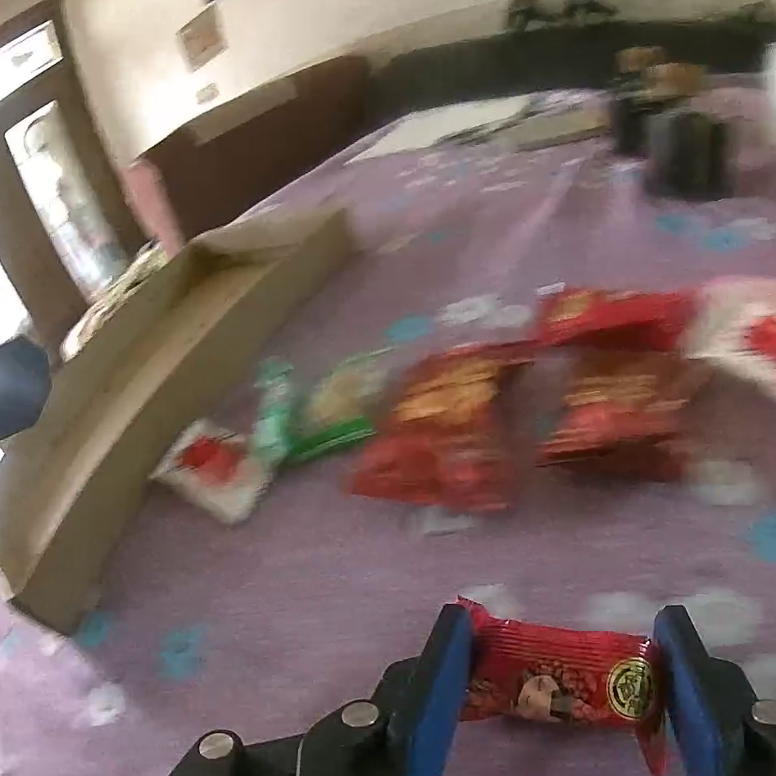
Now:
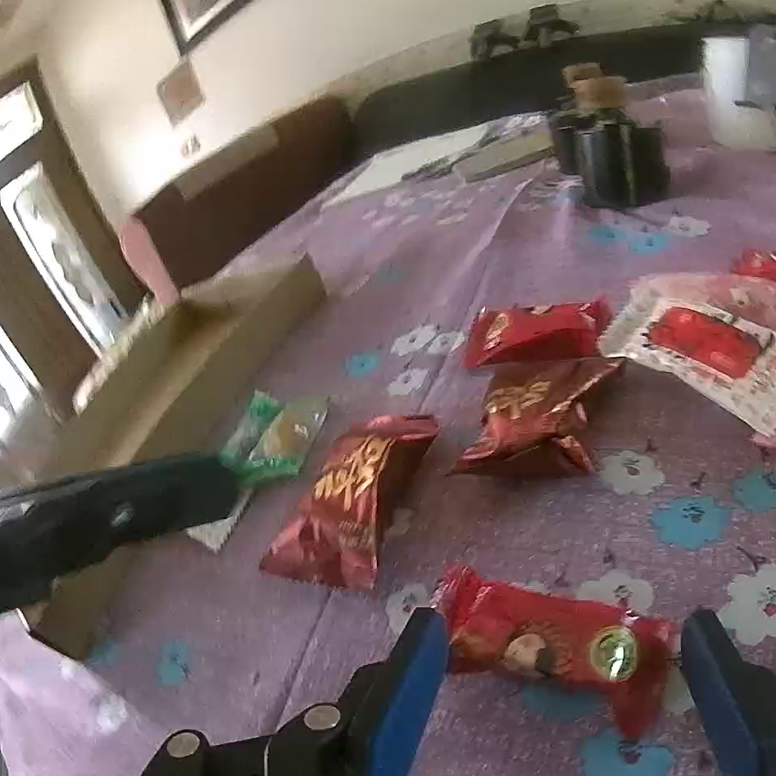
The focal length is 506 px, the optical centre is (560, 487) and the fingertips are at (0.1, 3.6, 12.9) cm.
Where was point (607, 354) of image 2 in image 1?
[692, 352]
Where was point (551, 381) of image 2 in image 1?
[654, 375]
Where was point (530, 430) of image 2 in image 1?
[638, 426]
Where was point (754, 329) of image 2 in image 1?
out of view
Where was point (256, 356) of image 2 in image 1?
[283, 309]
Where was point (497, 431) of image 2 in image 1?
[601, 423]
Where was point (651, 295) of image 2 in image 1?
[740, 297]
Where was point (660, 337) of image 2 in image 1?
[752, 343]
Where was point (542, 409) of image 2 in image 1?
[646, 404]
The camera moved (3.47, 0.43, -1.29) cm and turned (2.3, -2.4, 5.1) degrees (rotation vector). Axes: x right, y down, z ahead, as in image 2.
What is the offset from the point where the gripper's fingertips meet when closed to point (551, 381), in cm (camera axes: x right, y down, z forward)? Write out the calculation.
Match in image 1: (654, 375)
Lens distortion: small
Corrected for the turn = (654, 375) rotated by (-2.3, 2.4, -5.1) degrees = (666, 386)
Disparity in x = 666 − 551 = 115 px
Pixels from centre = 666 − 560 = 106 px
Depth = (focal length × move right − pixels from centre × move ahead) / disparity = (506 × 3.47 − 106 × (-1.29)) / 115 = (1755.82 − (-136.74)) / 115 = 1892.56 / 115 = 16.5 cm
Right of the camera = (x − centre x) × depth / focal length = (551 − 560) × 16.5 / 506 = -0.3 cm
Down from the camera = (y − centre y) × depth / focal length = (381 − 487) × 16.5 / 506 = -3.5 cm
From the fingertips = (right, down, depth) − fingertips = (-0.3, -3.5, 16.5) − (0.1, 3.6, 12.9) = (-0.4, -7.1, 3.6) cm
Between the fingers? no
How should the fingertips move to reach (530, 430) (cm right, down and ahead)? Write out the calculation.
Match in image 1: (638, 426)
Lens distortion: small
Corrected for the turn = (638, 426) rotated by (-2.3, 2.4, -5.1) degrees = (655, 438)
Disparity in x = 655 − 530 = 125 px
Pixels from centre = 655 − 560 = 95 px
Depth = (focal length × move right − pixels from centre × move ahead) / disparity = (506 × 3.47 − 95 × (-1.29)) / 125 = (1755.82 − (-122.55)) / 125 = 1878.37 / 125 = 15.0 cm
Right of the camera = (x − centre x) × depth / focal length = (530 − 560) × 15.0 / 506 = -0.9 cm
Down from the camera = (y − centre y) × depth / focal length = (430 − 487) × 15.0 / 506 = -1.7 cm
From the fingertips = (right, down, depth) − fingertips = (-0.9, -1.7, 15.0) − (0.1, 3.6, 12.9) = (-1.0, -5.3, 2.1) cm
Between the fingers? no
